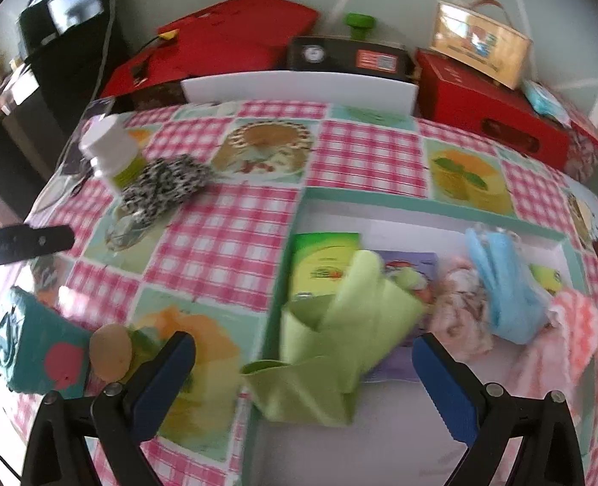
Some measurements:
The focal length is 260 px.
[INFO] depth at the blue mask at [506, 285] (mm): 126
[INFO] greater camera distance (the teal-rimmed tray at [425, 206], the green cloth at [331, 340]): teal-rimmed tray
[INFO] camera depth of the spot at [179, 194] (mm): 236
[INFO] distance camera to the spot at [164, 253] (mm): 219
[INFO] the spot at [385, 89] camera range (mm): 328
[INFO] the spot at [399, 318] distance from lens (mm): 132
